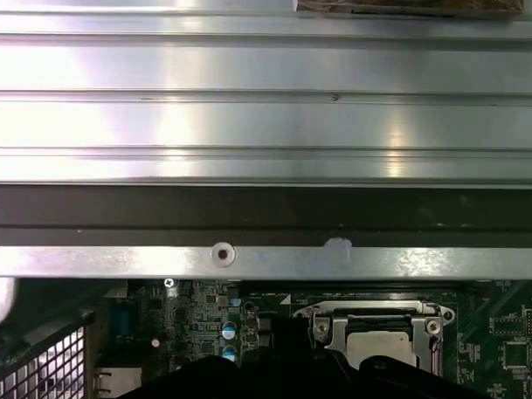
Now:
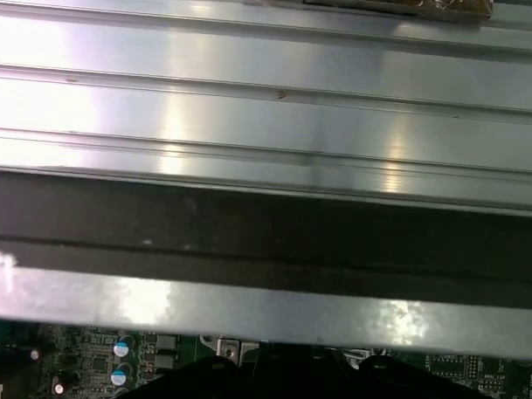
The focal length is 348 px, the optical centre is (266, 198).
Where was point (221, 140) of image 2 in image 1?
[286, 142]
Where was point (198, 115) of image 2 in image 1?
[264, 122]
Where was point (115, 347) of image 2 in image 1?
[223, 332]
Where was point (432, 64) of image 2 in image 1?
[470, 59]
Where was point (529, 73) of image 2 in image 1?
out of view
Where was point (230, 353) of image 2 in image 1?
[322, 328]
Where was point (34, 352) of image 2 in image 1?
[155, 340]
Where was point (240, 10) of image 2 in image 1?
[295, 23]
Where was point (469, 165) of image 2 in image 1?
[508, 148]
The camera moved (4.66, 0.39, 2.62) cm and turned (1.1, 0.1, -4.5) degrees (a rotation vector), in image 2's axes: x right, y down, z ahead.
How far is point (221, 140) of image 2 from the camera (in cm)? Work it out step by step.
Match in image 1: (286, 142)
Lens distortion: small
With the camera's turn undone = (286, 142) rotated by (-1.1, -0.1, 4.5) degrees = (289, 151)
Shift in x = 289 - 221 = 68 px
Pixels from centre = 289 - 266 = 23 px
Depth = (focal length * move right - pixels from centre * move ahead) / shift = (348 * 4.66 - 23 * 2.62) / 68 = (1621.68 - 60.26) / 68 = 1561.42 / 68 = 23.0 cm
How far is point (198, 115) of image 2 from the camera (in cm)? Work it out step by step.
Match in image 1: (264, 122)
Lens distortion: small
With the camera's turn undone = (264, 122) rotated by (-1.1, -0.1, 4.5) degrees = (269, 129)
Shift in x = 269 - 198 = 71 px
Pixels from centre = 269 - 266 = 3 px
Depth = (focal length * move right - pixels from centre * move ahead) / shift = (348 * 4.66 - 3 * 2.62) / 71 = (1621.68 - 7.86) / 71 = 1613.82 / 71 = 22.7 cm
